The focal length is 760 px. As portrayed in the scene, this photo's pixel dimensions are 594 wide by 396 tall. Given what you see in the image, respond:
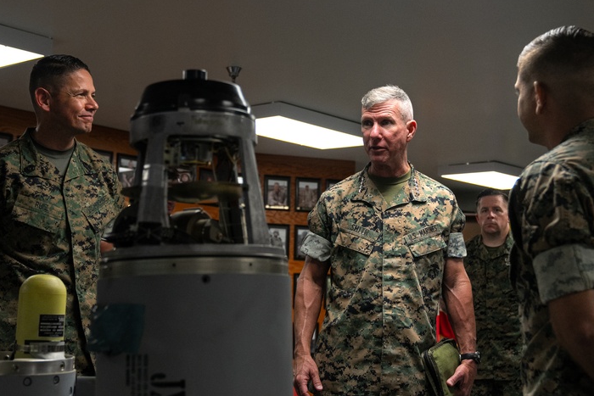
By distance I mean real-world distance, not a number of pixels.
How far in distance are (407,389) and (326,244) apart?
0.62 meters

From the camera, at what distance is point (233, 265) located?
3.08ft

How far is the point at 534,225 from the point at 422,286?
1.33m

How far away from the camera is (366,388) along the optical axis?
2.60 metres

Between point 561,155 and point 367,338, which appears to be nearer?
point 561,155

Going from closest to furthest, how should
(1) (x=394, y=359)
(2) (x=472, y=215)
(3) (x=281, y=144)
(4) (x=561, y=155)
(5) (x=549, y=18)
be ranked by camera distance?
(4) (x=561, y=155), (1) (x=394, y=359), (5) (x=549, y=18), (3) (x=281, y=144), (2) (x=472, y=215)

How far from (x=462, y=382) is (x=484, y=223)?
9.10ft

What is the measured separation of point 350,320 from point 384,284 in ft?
0.59

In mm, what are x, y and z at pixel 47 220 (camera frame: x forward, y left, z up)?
(2127, 690, -64)

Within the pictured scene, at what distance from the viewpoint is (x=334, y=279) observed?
2840 millimetres

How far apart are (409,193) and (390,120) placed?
0.93 feet

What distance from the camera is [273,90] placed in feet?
20.6

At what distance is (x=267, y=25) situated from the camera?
16.0 ft

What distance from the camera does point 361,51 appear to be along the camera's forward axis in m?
5.32

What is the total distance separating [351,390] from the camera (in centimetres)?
262

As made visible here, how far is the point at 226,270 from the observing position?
931 millimetres

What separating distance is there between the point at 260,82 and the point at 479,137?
2904mm

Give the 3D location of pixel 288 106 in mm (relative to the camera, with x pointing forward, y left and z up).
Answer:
(6622, 76, 794)

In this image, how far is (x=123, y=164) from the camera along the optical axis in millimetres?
7777

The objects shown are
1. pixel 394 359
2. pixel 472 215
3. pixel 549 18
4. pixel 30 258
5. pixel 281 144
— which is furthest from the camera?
pixel 472 215

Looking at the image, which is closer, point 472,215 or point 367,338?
point 367,338

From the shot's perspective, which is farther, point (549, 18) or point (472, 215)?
point (472, 215)

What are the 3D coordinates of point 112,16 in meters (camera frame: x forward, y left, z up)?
(4.76, 1.14, 1.12)
